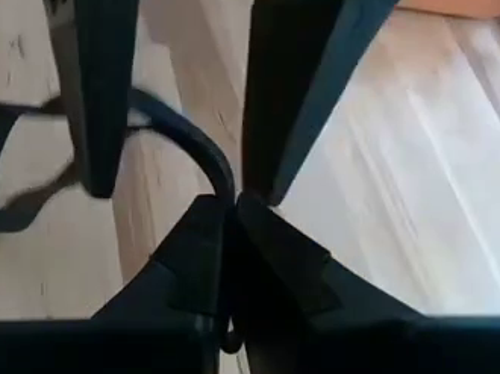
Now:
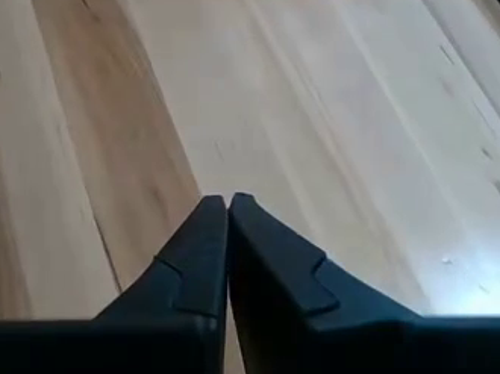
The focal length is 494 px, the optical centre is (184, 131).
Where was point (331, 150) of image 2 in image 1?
[416, 270]
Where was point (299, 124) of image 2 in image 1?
[390, 243]
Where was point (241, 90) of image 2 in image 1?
[343, 207]
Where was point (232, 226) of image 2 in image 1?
on the gripper
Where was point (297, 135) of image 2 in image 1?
[388, 253]
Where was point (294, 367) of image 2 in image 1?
on the gripper
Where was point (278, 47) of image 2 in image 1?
[375, 170]
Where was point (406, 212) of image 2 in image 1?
hidden
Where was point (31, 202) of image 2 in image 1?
hidden
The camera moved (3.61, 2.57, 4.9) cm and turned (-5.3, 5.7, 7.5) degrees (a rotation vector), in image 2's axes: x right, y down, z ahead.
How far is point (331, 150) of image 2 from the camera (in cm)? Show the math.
Same point in image 1: (416, 270)
Lens distortion: small
With the camera's turn undone = (416, 270) rotated by (5.3, -5.7, -7.5) degrees = (367, 191)
Disparity in y = 191 - 150 = 41 px
Pixels from centre = 191 - 131 = 60 px
Depth = (focal length * move down - pixels from centre * move ahead) / disparity = (494 * 2.57 - 60 * 4.9) / 41 = (1269.58 - 294) / 41 = 975.58 / 41 = 23.8 cm
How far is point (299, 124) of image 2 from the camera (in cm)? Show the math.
Same point in image 1: (390, 243)
Lens distortion: small
With the camera's turn undone = (390, 243) rotated by (5.3, -5.7, -7.5) degrees = (341, 170)
Disparity in y = 170 - 124 = 46 px
Pixels from centre = 170 - 131 = 39 px
Depth = (focal length * move down - pixels from centre * move ahead) / disparity = (494 * 2.57 - 39 * 4.9) / 46 = (1269.58 - 191.1) / 46 = 1078.48 / 46 = 23.4 cm
